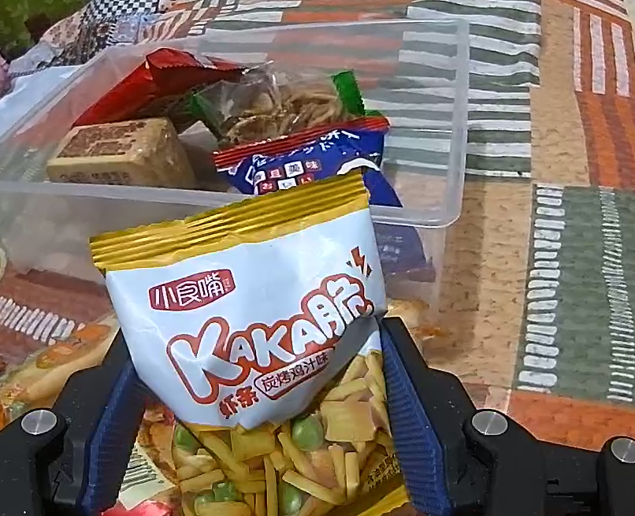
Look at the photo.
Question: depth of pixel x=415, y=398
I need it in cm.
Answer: It's roughly 9.0 cm from the lens.

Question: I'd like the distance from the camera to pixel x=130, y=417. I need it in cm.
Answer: 9.0 cm from the camera.

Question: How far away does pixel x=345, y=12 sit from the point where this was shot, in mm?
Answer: About 400 mm.

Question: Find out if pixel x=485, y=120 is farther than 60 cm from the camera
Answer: no

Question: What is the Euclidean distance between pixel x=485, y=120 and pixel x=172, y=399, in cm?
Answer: Straight line: 26.1 cm.

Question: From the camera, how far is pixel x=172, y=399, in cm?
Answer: Its depth is about 9.7 cm.

